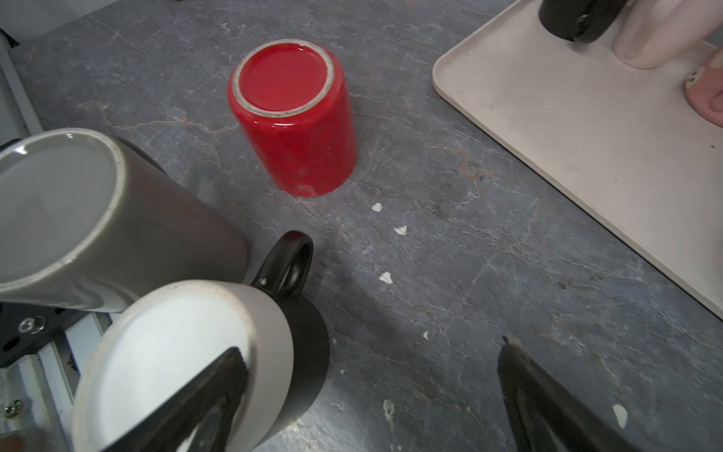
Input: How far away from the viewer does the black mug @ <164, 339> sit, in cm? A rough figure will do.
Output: About 10 cm.
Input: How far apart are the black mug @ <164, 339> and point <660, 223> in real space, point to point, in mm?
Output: About 355 mm.
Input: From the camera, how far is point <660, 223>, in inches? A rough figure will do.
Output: About 9 in.
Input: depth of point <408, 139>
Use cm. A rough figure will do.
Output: About 26 cm.
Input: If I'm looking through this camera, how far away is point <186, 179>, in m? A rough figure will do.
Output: About 0.25 m.
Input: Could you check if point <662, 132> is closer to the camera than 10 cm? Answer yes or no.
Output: No.
